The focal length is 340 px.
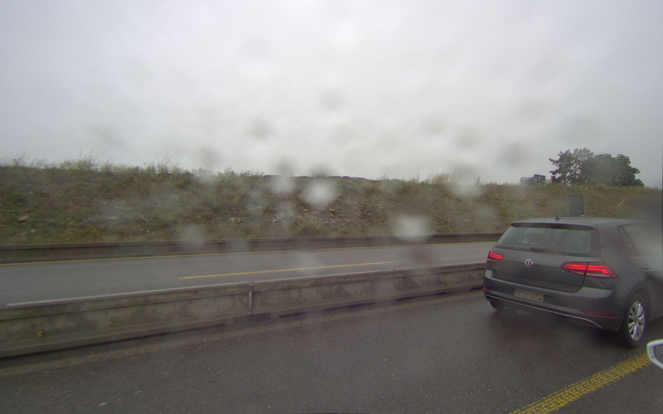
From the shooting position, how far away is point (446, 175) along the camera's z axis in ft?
116

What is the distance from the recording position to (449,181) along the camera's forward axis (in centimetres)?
3421

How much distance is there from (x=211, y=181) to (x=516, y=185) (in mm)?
36662

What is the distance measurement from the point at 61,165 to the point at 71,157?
0.62 m

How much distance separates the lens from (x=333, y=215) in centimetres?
2303

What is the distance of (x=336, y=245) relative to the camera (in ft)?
44.7

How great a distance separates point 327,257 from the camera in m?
10.6

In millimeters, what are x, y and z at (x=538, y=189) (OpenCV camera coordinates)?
(26290, -2485, 43657)

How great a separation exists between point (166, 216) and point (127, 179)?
4.15 m

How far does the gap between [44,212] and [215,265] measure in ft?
40.7

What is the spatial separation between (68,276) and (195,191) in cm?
1351

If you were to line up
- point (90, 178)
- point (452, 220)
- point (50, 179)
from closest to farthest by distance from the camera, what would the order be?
point (50, 179), point (90, 178), point (452, 220)

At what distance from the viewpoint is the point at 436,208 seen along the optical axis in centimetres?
2852

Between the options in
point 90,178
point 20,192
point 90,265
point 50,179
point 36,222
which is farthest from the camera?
point 90,178

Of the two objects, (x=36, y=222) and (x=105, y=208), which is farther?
(x=105, y=208)

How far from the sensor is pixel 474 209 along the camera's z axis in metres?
31.0

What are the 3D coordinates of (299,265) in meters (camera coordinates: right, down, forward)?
(-0.88, 1.41, 8.83)

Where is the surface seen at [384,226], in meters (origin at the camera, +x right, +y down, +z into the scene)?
(3.50, 1.09, 23.38)

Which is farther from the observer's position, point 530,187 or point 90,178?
point 530,187

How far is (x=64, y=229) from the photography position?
14848 mm

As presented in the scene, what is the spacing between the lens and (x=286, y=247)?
42.3ft

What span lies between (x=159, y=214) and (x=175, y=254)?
26.4 feet
